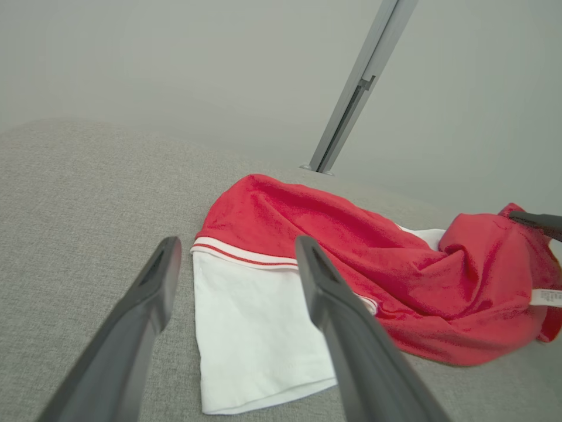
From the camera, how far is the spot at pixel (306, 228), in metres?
0.28
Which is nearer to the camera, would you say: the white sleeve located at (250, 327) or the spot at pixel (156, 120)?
white sleeve located at (250, 327)
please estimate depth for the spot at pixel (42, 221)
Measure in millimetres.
220
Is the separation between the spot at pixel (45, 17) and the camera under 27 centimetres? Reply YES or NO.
NO.
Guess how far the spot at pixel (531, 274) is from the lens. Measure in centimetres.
28
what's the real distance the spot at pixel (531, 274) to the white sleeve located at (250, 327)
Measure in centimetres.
27
